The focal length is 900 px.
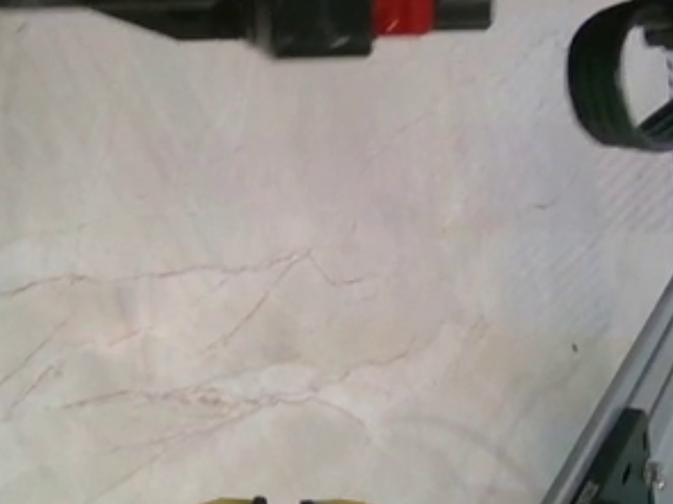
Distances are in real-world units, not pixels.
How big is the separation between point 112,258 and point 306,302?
0.226 feet

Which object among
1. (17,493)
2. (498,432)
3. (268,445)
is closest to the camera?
(17,493)

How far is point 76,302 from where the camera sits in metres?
0.166

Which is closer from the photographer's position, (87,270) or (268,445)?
(87,270)

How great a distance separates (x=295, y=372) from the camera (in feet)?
0.746

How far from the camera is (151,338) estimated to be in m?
0.184

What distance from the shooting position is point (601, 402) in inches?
17.71

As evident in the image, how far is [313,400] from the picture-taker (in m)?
0.235

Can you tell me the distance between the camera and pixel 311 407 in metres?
0.234

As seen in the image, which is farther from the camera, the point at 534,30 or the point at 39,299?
the point at 534,30

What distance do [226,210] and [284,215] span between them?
0.022 meters

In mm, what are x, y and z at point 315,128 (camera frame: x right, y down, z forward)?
(-6, -32, 232)

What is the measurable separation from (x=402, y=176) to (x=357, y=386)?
0.065 meters

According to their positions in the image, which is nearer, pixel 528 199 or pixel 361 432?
pixel 361 432

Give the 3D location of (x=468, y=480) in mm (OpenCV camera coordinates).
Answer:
(45, 79, 319)

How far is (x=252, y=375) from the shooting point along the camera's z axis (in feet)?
0.697

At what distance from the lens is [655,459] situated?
53.1cm

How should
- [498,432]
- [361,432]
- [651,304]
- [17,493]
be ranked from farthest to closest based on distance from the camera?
1. [651,304]
2. [498,432]
3. [361,432]
4. [17,493]

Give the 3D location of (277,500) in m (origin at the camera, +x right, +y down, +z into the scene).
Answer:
(-0.015, 0.061, 0.223)

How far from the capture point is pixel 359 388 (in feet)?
0.834

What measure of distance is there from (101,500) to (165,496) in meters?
0.018

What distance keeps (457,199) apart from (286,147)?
0.100 metres

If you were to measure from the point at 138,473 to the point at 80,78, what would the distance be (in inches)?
3.14
